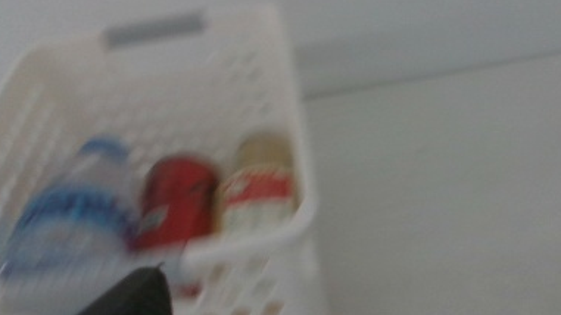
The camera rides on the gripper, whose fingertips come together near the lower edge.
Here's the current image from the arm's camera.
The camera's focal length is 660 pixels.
Input: sideways move needed to align with the yellow-liquid bottle near (258, 180), in cm? Round it. Format: JSON Count right as positive.
Output: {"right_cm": -6}
Input: sideways move needed to align with the dustbin near (258, 306), in cm? Round it. Format: JSON Use signs: + is right.
Output: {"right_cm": -5}
Input: sideways move needed to align with the red can near (178, 200), in cm? Round it. Format: JSON Use signs: + is right.
Output: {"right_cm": -11}
Input: How far should the end effector advance along its axis to be level with the dustbin near (258, 306), in cm? Round it. Format: JSON
Output: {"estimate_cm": 14}
Input: how far do the fingers have to go forward to get to the yellow-liquid bottle near (258, 180)
Answer in cm. Round it. Format: JSON
Output: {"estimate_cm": 27}
Input: The dustbin near (258, 306): does the gripper go up or down in its camera picture to point straight at it? Format: JSON
Output: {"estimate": "down"}
